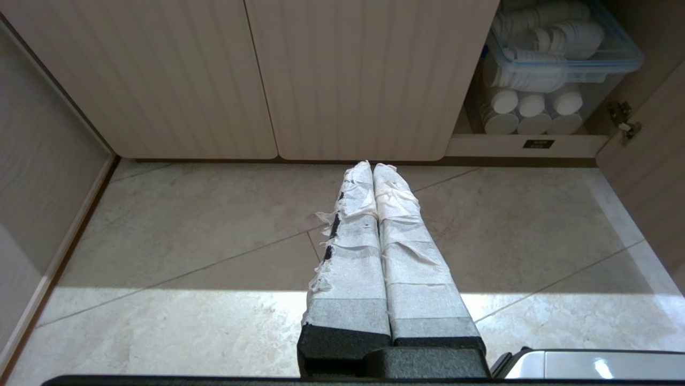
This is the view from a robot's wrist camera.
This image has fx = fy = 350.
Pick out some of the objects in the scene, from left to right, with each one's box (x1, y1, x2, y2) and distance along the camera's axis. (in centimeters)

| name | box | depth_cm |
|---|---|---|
| beige wooden cabinet | [0, 0, 277, 159] | 69.3 |
| beige wooden cabinet | [0, 28, 113, 373] | 75.8 |
| beige wooden cabinet | [246, 0, 498, 161] | 69.6 |
| clear plastic storage container | [477, 0, 644, 121] | 83.0 |
| beige wooden cabinet | [597, 0, 685, 293] | 75.7 |

